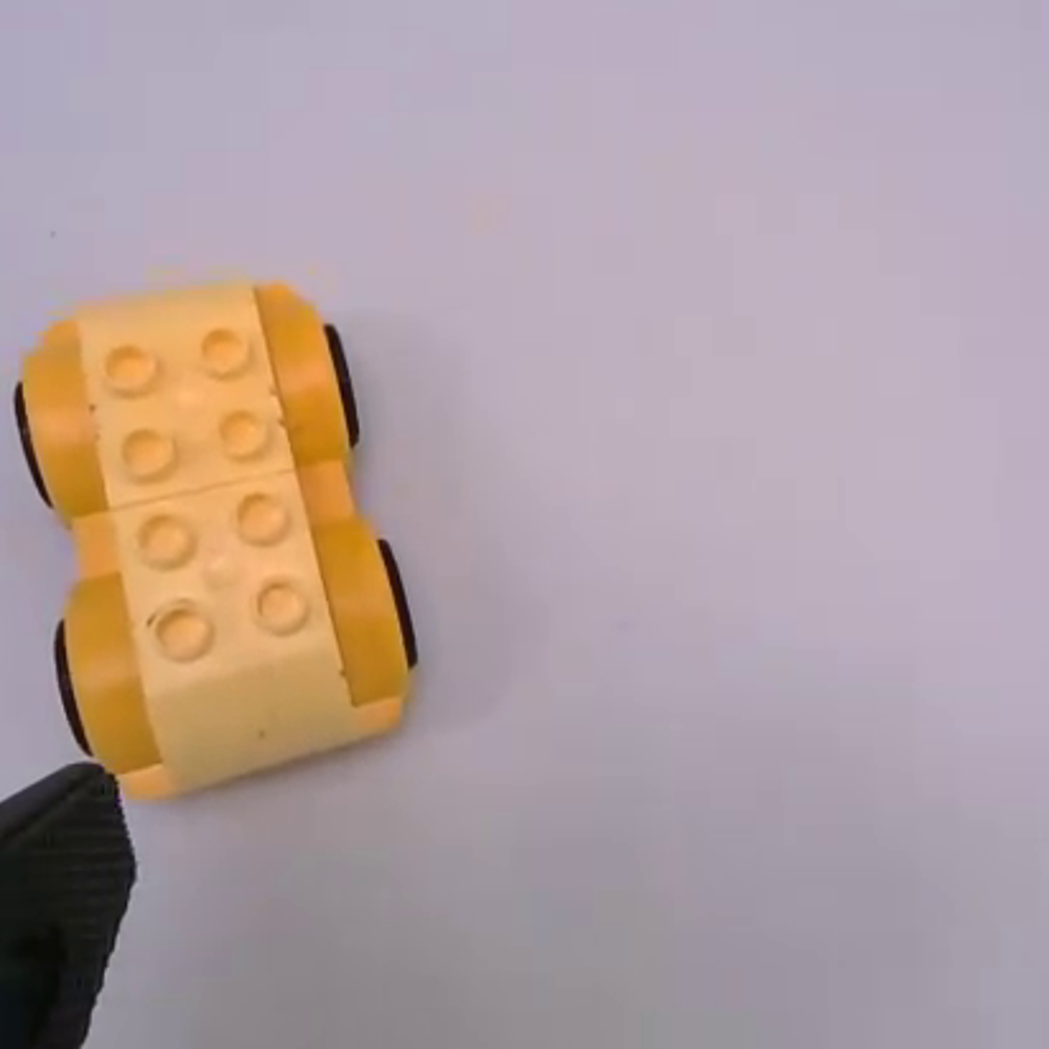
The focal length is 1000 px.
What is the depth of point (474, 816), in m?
0.204
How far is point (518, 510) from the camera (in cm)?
22.7
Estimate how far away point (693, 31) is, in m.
0.285
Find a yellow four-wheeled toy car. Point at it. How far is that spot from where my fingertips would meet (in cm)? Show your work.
Where the fingertips would meet: at (603, 815), depth ≈ 9.5 cm
Yellow four-wheeled toy car: at (217, 543), depth ≈ 17.1 cm
Ahead = object depth - fingertip depth = 17.1 - 9.5 = 7.6 cm
Right of the fingertips ≈ -6.6 cm
Down from the fingertips ≈ -1.9 cm
Distance = sqrt(ahead^2 + right^2 + down^2) = sqrt(7.6^2 + (-6.6)^2 + (-1.9)^2) = 10.2 cm
